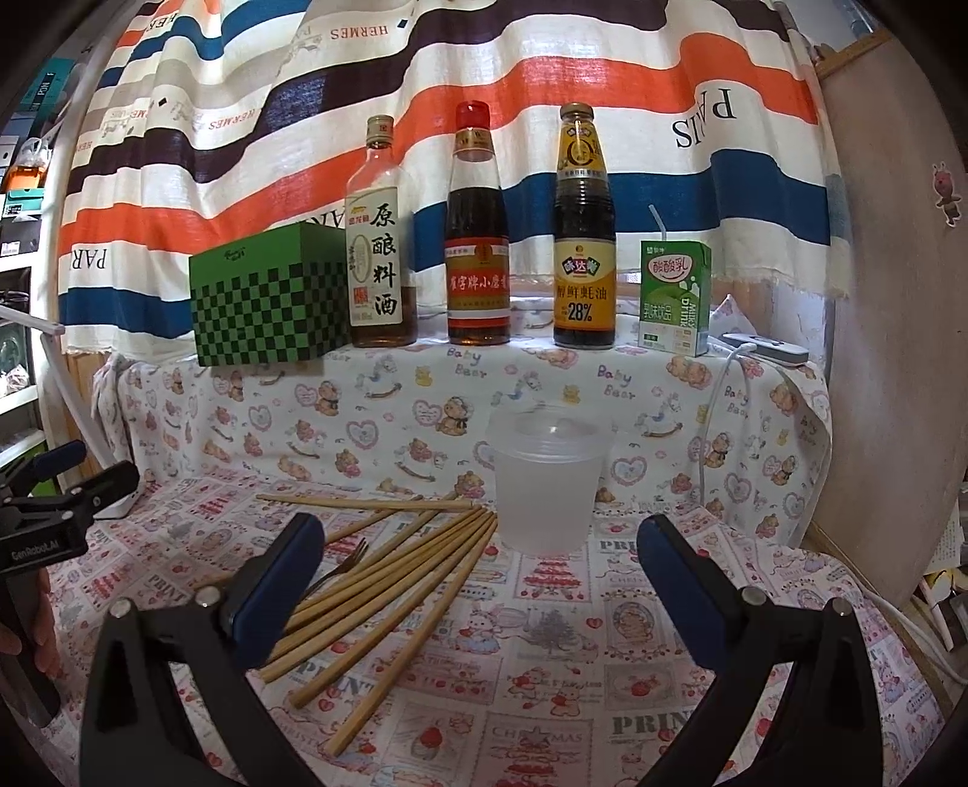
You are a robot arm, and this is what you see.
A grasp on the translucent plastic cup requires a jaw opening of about 7.7 centimetres.
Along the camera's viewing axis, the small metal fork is 25.2 centimetres out.
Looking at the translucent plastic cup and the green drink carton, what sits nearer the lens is the translucent plastic cup.
